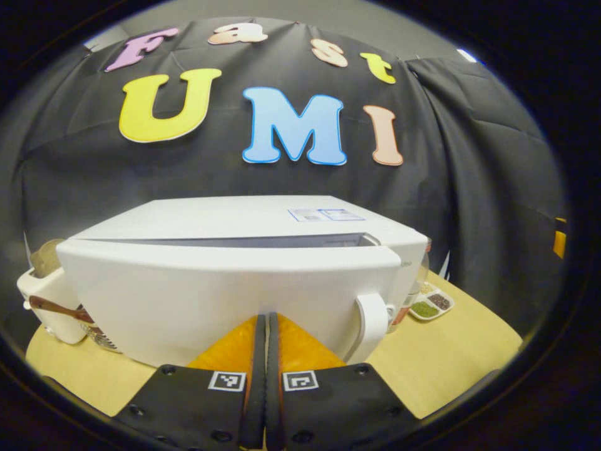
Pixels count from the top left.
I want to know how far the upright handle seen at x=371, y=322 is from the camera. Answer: 12.0 cm
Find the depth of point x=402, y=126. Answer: 74.7 cm
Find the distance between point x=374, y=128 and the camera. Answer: 70.3 cm
